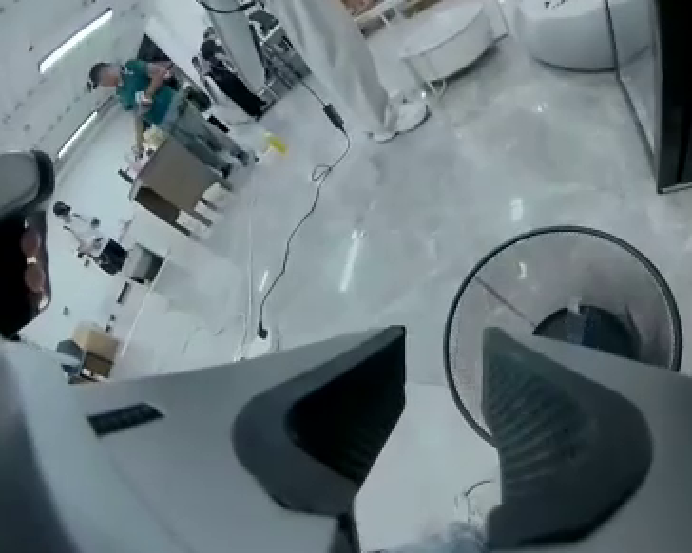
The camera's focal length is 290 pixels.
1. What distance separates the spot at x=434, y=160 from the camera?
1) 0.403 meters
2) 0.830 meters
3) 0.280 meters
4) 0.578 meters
2)
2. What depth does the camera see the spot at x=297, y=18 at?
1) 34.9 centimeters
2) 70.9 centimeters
2)
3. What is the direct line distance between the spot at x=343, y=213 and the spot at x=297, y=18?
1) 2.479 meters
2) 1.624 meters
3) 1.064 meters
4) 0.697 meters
4)
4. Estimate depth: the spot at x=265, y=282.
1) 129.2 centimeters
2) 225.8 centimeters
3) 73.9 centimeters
1)
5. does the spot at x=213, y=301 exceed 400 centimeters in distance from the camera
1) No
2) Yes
1)
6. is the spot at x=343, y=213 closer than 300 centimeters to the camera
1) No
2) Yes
2)
